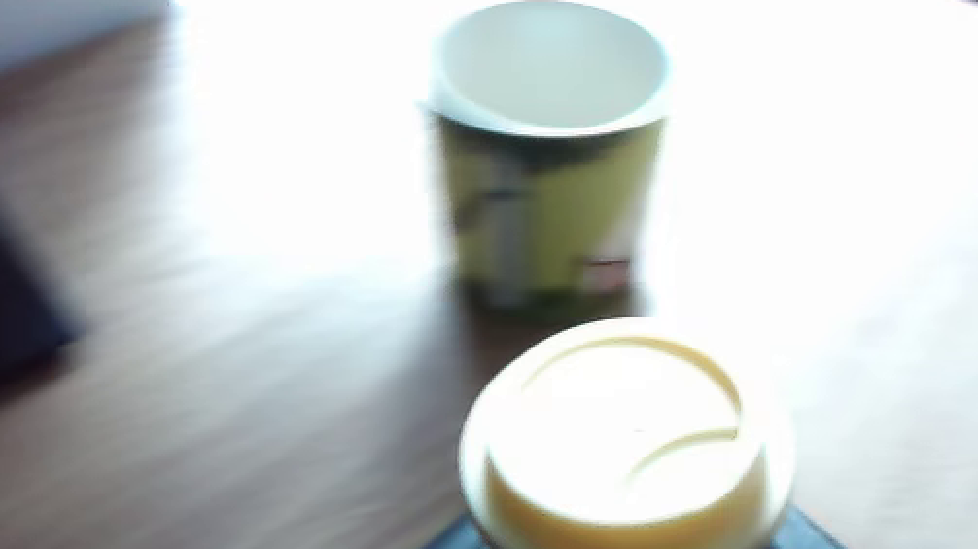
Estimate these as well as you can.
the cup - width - 6.3 centimetres.
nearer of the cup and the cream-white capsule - The cream-white capsule.
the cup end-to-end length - 10.0 centimetres.
